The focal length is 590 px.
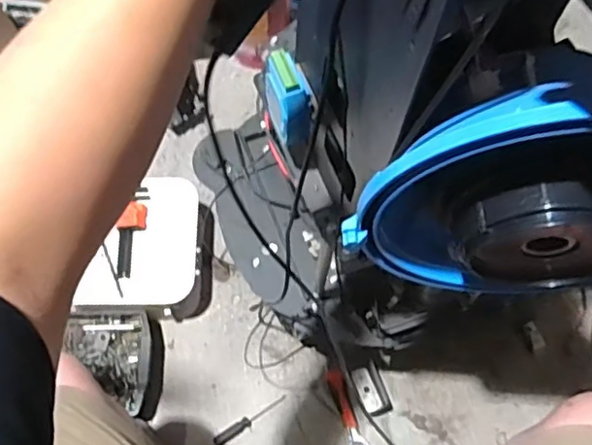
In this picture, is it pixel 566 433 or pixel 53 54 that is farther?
pixel 566 433

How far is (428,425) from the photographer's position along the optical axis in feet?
3.432

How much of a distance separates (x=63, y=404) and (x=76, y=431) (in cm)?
2.7

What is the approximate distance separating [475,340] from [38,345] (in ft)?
2.995

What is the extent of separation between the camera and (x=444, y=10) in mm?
361

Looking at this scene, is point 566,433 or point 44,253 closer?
point 44,253

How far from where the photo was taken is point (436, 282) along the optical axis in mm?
622

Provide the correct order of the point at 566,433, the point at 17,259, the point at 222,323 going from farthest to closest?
the point at 222,323 → the point at 566,433 → the point at 17,259

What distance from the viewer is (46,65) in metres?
0.271

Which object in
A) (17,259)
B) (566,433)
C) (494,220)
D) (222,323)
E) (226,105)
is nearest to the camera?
(17,259)

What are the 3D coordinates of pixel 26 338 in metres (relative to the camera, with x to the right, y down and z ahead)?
(-0.115, 0.049, 0.246)

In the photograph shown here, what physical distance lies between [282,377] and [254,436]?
4.27 inches

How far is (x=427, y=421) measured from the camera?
3.436 feet

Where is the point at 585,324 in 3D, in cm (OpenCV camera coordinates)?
(51.7, 18.0, 112.2)

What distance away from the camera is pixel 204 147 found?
1042 mm

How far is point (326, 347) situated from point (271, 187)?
298 mm

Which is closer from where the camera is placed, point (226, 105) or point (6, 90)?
point (6, 90)

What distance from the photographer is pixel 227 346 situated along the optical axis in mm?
1081

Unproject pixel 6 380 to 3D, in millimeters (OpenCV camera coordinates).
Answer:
(-112, 61, 223)

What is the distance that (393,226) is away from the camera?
0.592 meters

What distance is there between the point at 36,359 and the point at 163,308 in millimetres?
802

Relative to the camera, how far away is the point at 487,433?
1.045 metres

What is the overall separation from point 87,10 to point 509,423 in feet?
3.284
